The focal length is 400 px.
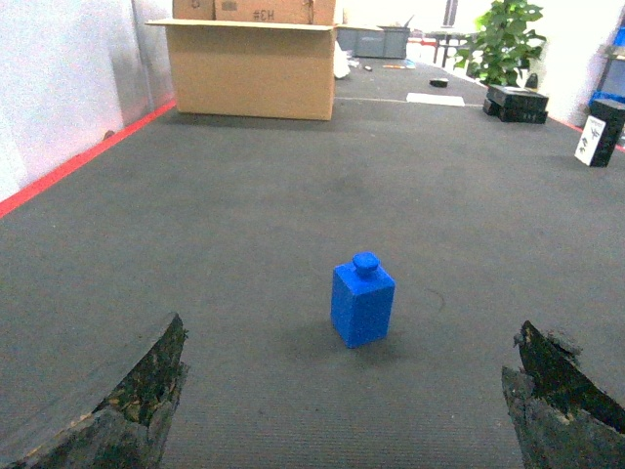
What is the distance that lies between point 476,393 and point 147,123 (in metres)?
1.05

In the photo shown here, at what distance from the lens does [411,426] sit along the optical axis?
32.8cm

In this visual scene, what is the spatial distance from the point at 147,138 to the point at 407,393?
89.2 centimetres

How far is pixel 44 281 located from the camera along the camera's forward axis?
1.538ft

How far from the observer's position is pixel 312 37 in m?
1.05

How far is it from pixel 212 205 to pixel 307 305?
301 millimetres

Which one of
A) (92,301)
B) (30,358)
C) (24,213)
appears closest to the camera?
(30,358)

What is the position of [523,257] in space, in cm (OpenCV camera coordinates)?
(28.3, 1.9, 55.2)

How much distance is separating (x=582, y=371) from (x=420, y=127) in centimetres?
116.9

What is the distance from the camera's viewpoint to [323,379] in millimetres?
362

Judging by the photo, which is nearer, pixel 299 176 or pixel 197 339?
pixel 197 339

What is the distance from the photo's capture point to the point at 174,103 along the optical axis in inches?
52.39

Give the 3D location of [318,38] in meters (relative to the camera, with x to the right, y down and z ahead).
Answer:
(-0.007, -0.551, 1.053)

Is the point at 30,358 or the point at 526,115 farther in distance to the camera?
the point at 526,115

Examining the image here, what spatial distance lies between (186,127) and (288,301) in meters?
0.79

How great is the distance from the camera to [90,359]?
0.37 metres

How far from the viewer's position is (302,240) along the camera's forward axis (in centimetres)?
57.0

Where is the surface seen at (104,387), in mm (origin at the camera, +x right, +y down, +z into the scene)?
(-39, 26, 71)

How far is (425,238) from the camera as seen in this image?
0.59 metres

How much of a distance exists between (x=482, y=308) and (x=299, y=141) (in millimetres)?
676

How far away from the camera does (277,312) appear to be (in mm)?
438

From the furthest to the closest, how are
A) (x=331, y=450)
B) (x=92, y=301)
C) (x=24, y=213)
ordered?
(x=24, y=213)
(x=92, y=301)
(x=331, y=450)

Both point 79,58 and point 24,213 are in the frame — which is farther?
point 79,58
